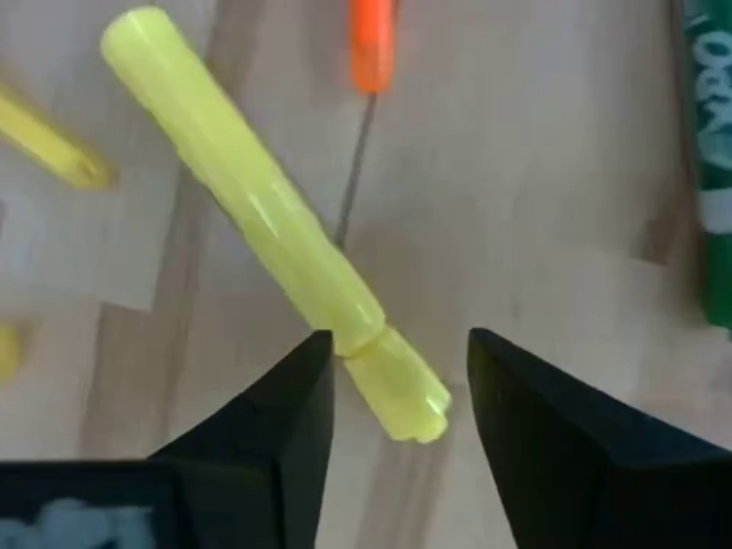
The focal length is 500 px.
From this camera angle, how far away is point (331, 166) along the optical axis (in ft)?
0.424

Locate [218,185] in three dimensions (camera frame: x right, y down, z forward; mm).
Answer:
(-34, -21, 115)

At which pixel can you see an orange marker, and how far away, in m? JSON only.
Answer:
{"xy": [369, 43], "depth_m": 0.122}

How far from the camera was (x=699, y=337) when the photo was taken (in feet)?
0.438

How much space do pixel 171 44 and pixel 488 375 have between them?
9.9 cm

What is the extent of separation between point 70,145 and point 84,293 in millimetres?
38

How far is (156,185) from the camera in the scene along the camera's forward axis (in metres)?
0.129

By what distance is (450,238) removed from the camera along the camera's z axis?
131 mm

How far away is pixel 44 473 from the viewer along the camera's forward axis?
0.034 metres

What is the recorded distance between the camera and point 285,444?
0.061 m

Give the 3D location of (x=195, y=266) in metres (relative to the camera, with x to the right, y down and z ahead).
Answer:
(-0.045, -0.002, 0.130)

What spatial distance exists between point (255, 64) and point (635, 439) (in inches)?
4.60

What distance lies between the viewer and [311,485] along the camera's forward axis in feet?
0.260

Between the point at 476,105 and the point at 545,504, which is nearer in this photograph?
the point at 545,504

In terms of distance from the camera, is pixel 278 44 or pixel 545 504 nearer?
pixel 545 504

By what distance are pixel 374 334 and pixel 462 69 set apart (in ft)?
0.235

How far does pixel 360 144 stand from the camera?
0.423ft
